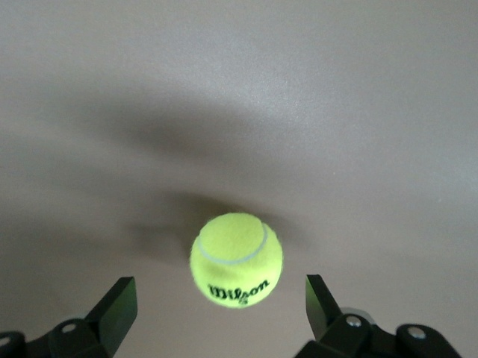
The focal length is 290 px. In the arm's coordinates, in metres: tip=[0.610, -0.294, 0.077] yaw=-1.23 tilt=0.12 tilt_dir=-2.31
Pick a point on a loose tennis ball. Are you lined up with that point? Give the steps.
Loose tennis ball: at (237, 259)
Spot straight below the gripper: (221, 263)
Gap right in the picture ~ 0.010 m
Gap up in the picture ~ 0.002 m
Picture right, in the arm's axes = (cos(yaw), sin(yaw)) = (cos(-1.23), sin(-1.23)) = (0.334, -0.942)
Picture up, in the arm's axes = (-sin(yaw), cos(yaw)) = (0.942, 0.334)
Move = gap right * picture right + gap up * picture up = 0.010 * (0.334, -0.942) + 0.002 * (0.942, 0.334) = (0.005, -0.009) m
New position = tip + move = (0.610, -0.294) + (0.005, -0.009) = (0.615, -0.303) m
Length of the move = sqrt(0.005**2 + (-0.009)**2) = 0.010 m
Lined up (within 0.02 m)? 0.010 < 0.02, so yes
